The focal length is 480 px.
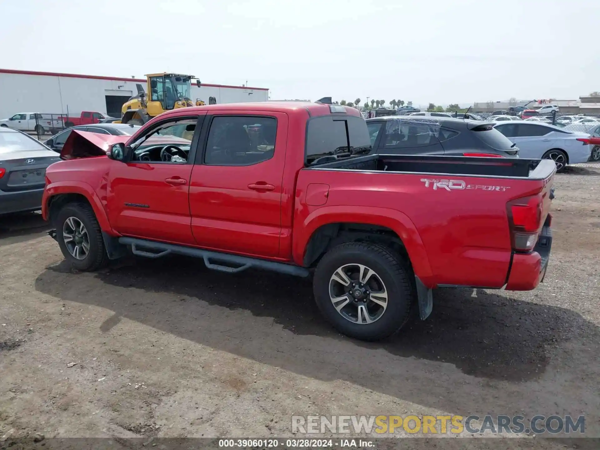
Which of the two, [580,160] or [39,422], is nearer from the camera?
[39,422]

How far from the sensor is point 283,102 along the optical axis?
15.9ft

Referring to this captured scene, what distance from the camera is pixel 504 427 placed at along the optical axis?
3.02 m

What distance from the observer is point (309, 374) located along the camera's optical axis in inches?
144

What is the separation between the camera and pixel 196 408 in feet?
10.6

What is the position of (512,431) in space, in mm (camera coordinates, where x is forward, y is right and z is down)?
(2996, 1335, 1294)

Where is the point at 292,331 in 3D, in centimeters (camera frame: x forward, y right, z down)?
(437, -7, 97)

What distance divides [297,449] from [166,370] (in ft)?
4.44

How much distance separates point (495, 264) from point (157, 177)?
3.39 m

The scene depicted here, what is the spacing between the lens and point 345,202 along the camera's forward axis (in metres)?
3.94

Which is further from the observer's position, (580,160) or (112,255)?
(580,160)

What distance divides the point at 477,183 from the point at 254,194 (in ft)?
6.35

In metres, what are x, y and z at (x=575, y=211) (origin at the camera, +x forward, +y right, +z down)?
(9.04, 5.22, -0.26)

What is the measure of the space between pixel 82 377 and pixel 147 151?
271cm

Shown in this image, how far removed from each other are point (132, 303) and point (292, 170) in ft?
7.42

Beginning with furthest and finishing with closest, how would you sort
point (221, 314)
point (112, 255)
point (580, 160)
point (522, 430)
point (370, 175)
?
point (580, 160) → point (112, 255) → point (221, 314) → point (370, 175) → point (522, 430)

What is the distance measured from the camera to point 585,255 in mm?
6340

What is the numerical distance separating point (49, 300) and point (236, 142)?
2.64 m

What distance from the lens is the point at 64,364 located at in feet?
12.5

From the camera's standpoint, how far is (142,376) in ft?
11.9

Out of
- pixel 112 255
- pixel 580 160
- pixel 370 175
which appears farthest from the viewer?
pixel 580 160

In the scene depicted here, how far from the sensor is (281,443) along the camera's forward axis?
2.91m

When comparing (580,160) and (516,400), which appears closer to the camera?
(516,400)
